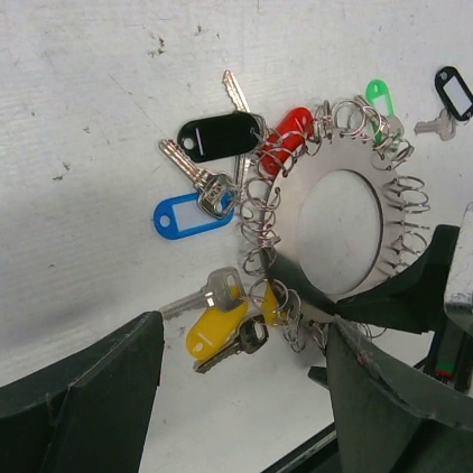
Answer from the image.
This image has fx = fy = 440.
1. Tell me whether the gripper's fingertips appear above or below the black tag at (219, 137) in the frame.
Below.
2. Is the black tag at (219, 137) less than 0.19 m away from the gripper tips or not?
Yes.
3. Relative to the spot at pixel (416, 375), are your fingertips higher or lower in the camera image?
Higher.
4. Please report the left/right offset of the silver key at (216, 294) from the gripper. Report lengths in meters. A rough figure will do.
Left 0.02 m.
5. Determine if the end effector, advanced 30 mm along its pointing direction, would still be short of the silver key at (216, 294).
Yes.
